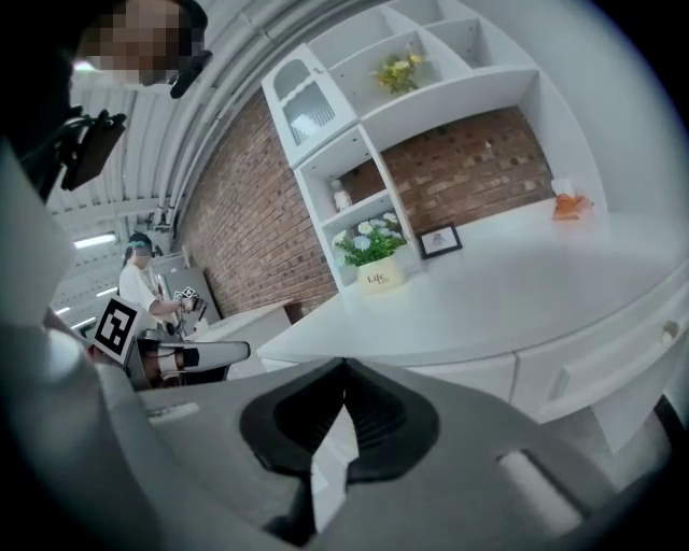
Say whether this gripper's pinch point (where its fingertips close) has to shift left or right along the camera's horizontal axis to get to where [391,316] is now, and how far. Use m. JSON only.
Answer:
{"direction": "right", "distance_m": 0.079}

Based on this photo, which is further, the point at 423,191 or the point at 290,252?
the point at 290,252

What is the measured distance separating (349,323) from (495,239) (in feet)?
1.913

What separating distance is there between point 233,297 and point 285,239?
111.3cm

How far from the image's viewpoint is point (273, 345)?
0.956ft

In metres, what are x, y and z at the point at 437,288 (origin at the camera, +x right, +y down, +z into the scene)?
(0.172, 0.024, 0.282)

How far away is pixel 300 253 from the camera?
1022 mm

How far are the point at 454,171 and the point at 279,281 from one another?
1260 mm

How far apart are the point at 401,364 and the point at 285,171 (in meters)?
1.167

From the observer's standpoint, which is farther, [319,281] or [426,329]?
[319,281]

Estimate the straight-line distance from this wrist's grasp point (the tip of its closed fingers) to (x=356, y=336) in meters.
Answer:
0.131

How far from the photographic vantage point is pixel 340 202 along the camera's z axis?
0.638m

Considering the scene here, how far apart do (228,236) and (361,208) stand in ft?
4.770

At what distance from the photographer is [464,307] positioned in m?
0.187

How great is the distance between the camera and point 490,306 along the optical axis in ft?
0.526

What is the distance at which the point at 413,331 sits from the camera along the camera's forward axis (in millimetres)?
185

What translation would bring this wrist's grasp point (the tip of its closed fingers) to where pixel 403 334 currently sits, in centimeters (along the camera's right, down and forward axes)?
(7.8, 2.0, 8.4)

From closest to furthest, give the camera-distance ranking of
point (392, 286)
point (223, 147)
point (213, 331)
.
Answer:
point (392, 286), point (213, 331), point (223, 147)

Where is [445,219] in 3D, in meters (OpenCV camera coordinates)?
(0.440, -0.254, 0.638)

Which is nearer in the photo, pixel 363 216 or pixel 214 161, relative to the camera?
pixel 363 216

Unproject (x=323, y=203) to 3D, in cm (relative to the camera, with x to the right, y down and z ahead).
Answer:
(-9.1, -28.8, 61.3)

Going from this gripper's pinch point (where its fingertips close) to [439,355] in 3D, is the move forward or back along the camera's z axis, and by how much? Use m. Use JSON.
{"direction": "forward", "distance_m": 0.025}

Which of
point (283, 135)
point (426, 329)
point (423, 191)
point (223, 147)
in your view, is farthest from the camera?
point (223, 147)

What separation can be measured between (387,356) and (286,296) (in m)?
1.133

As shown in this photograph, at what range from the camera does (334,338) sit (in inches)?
9.80

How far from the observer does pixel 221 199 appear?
127.7 cm

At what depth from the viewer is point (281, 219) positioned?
101.8 centimetres
